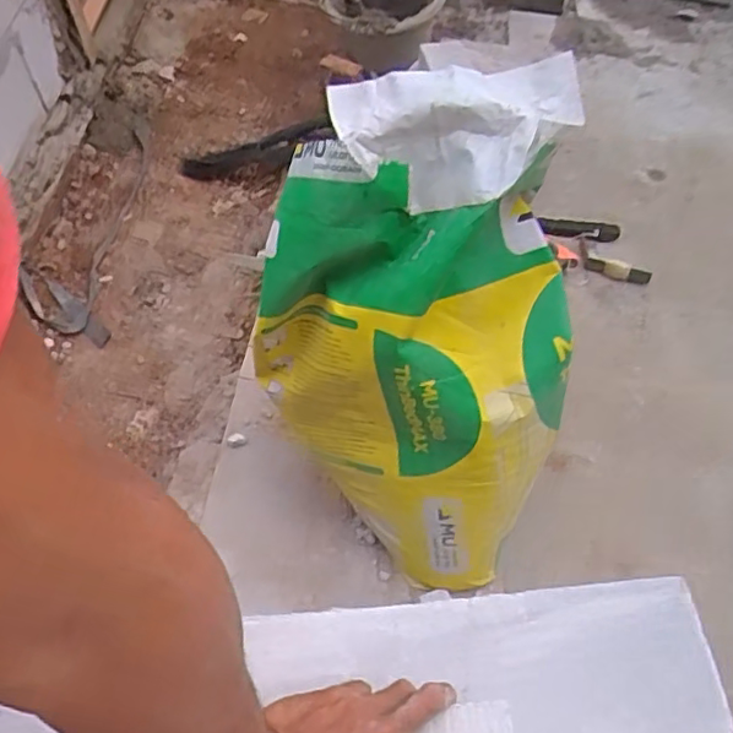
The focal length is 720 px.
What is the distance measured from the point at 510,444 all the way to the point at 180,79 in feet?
4.172

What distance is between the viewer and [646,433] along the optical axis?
3.422 ft

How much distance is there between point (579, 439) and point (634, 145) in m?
0.637

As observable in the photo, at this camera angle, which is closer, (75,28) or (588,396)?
(588,396)

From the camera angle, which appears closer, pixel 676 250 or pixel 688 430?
pixel 688 430

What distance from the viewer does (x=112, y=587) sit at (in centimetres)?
23.9

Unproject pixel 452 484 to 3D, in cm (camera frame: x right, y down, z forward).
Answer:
(9.5, 13.0, 79.0)

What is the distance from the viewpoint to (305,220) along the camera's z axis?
0.697 meters

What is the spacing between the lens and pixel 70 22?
55.57 inches

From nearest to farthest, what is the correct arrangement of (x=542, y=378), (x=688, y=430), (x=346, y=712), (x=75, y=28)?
(x=346, y=712) < (x=542, y=378) < (x=688, y=430) < (x=75, y=28)

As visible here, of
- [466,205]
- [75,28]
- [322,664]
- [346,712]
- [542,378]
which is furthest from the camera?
[75,28]

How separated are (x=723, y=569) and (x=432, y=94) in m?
0.704

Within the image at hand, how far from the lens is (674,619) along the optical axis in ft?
1.960

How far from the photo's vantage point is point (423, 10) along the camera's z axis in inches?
60.24

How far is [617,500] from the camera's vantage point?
97.9 centimetres

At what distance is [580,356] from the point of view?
1.125m

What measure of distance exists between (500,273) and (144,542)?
55.4 centimetres

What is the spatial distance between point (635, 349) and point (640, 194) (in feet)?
1.203

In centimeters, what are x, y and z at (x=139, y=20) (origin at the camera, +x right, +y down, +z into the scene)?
(-51.0, -77.7, 161.5)

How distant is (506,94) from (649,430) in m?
0.591

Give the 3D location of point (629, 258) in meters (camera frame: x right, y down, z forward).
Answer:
(0.464, -0.191, 1.270)

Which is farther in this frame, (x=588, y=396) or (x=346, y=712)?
(x=588, y=396)

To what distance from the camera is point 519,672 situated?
58.0 cm
